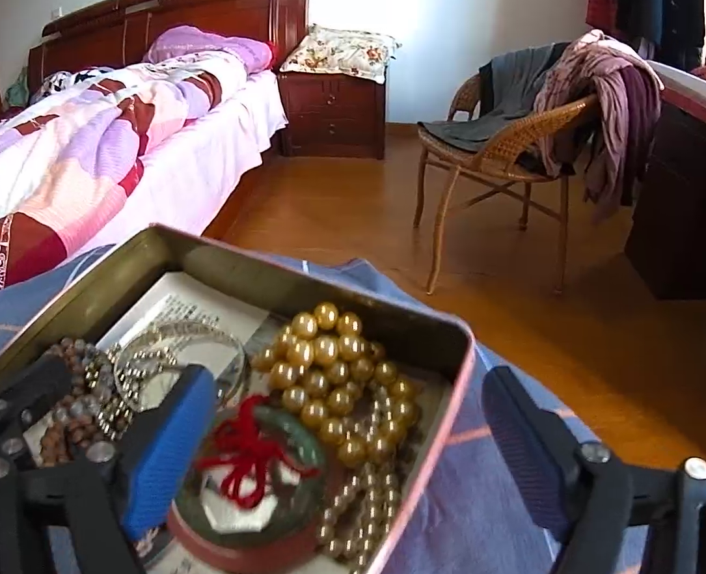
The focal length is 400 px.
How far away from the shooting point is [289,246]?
139.9 cm

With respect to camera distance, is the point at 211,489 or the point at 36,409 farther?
the point at 211,489

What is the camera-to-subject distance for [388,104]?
214.1 cm

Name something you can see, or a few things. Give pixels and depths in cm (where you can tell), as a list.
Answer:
- wooden nightstand (334, 114): 183.5 cm
- open metal tin (239, 254): 19.5 cm
- brown wooden bead strand (64, 427)
- watch (187, 342): 20.9 cm
- gold bead strand (330, 368)

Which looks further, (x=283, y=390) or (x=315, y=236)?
(x=315, y=236)

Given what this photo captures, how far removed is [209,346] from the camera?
0.207 m

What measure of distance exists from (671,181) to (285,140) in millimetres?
1757

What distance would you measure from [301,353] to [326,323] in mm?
19

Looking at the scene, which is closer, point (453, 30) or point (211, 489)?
point (211, 489)

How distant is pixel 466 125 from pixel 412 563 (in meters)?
1.193

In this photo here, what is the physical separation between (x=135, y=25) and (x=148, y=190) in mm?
1738

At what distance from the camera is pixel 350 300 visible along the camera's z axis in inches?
6.96

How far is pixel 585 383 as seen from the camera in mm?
898

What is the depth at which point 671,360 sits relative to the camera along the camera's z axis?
910 millimetres

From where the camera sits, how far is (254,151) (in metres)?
1.484

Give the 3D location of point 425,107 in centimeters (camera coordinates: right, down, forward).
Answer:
(42.7, -104.3, 213.6)

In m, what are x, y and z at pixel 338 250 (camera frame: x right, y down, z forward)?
(-0.052, -0.127, 1.377)

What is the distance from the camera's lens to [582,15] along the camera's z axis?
1.632m
